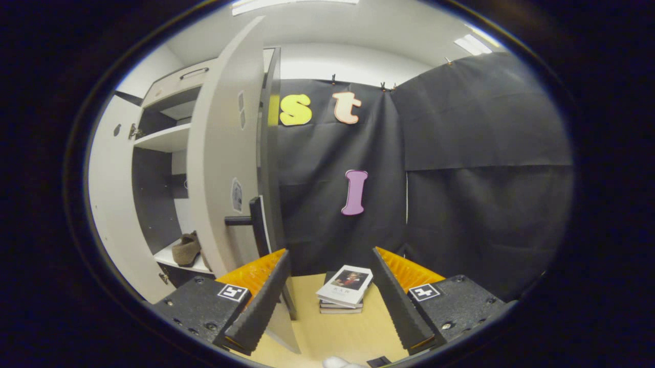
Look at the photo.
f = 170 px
- For pixel (348, 152) and pixel (266, 132), whose distance to the camera is larger?
= pixel (348, 152)
- For pixel (338, 85) and pixel (435, 214), whose distance to the camera is larger?
= pixel (338, 85)
- Camera-to-pixel (397, 168) range? (Unit: inches) A rough figure will do. Just the number.
= 39
- Compute the depth of pixel (354, 262) in camera coordinates. (Unit: inches) A rough figure will do. Just the number.
= 39
- what depth is pixel (362, 123) at
(Unit: inches) A rough figure will do. Just the number.
= 38
